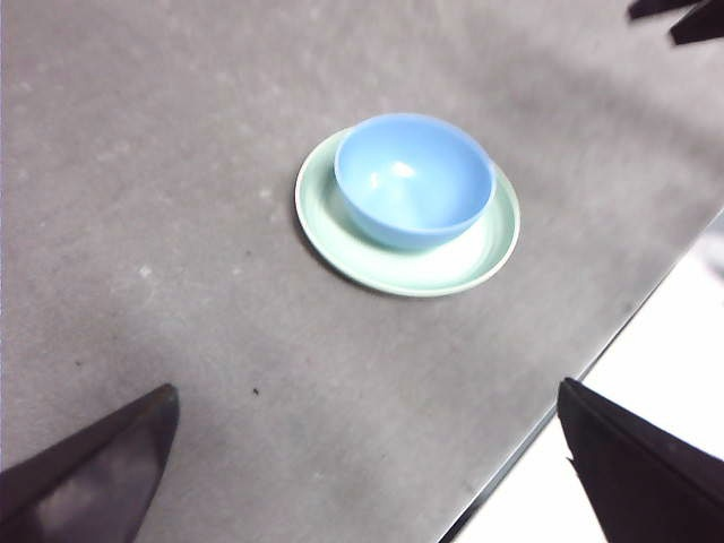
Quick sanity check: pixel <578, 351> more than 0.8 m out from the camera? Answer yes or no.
No.
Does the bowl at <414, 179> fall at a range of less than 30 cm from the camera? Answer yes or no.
No.
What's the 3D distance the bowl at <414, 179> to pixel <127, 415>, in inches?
16.2
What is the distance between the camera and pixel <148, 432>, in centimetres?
10.7
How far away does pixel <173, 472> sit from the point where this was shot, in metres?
0.327
